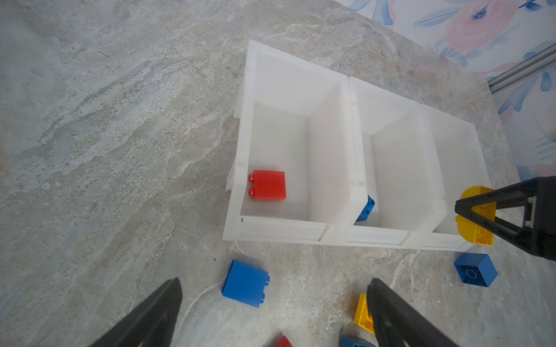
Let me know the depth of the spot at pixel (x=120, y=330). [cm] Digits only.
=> 6.3
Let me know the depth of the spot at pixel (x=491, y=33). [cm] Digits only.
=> 47.5
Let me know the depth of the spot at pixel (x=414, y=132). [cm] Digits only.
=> 26.0
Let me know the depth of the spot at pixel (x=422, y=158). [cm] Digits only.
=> 24.7
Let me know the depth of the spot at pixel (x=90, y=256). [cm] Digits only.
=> 17.0
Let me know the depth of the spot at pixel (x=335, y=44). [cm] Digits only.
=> 36.4
